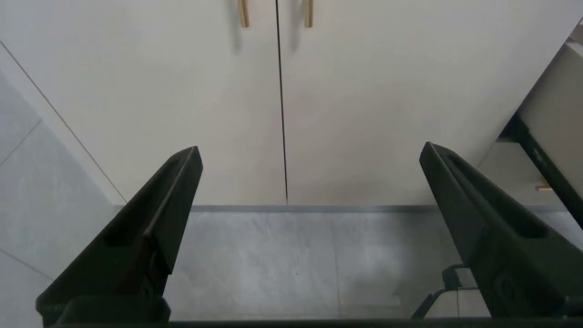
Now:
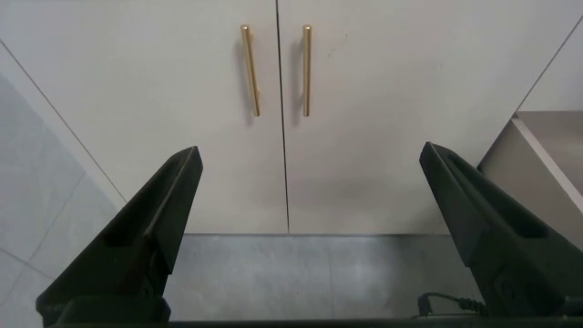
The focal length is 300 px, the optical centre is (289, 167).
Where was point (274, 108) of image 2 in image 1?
[267, 21]
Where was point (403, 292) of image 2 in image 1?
[418, 271]
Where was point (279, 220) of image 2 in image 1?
[275, 186]
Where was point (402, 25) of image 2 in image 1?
out of view
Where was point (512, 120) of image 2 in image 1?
[561, 44]
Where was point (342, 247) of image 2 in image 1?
[348, 223]
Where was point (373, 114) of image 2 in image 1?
[391, 29]
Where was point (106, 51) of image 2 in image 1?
out of view
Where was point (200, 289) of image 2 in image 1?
[186, 269]
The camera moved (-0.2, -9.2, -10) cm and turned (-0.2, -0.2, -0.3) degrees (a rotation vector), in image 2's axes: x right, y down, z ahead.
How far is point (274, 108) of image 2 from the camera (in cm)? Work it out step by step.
Match in image 1: (267, 21)
Lens distortion: small
Corrected for the turn = (267, 21) rotated by (0.2, 0.2, 0.3) degrees = (269, 20)
Shift in y = 20 - 108 = -88 px
Pixels from centre = 20 - 167 = -147 px
Depth = (focal length × move down - pixels from centre × move ahead) / shift = (300 × (-9.2) - (-147) × (-10)) / (-88) = (-2760 - 1470) / (-88) = -4230 / (-88) = 48.1 cm
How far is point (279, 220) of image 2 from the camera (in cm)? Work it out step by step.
Match in image 1: (275, 186)
Lens distortion: small
Corrected for the turn = (275, 186) rotated by (0.2, 0.2, 0.3) degrees = (276, 185)
Shift in y = 185 - 220 = -35 px
Pixels from centre = 185 - 167 = 18 px
Depth = (focal length × move down - pixels from centre × move ahead) / shift = (300 × (-9.2) - 18 × (-10)) / (-35) = (-2760 - (-180)) / (-35) = -2580 / (-35) = 73.7 cm
